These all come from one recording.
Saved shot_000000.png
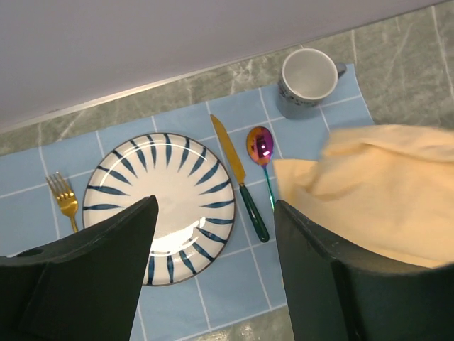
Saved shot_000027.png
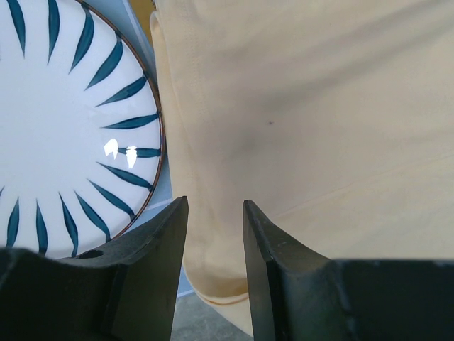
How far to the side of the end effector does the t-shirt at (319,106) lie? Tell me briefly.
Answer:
About 7.6 centimetres right.
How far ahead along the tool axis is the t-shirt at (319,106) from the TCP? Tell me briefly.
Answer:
The t-shirt at (319,106): 9.2 centimetres.
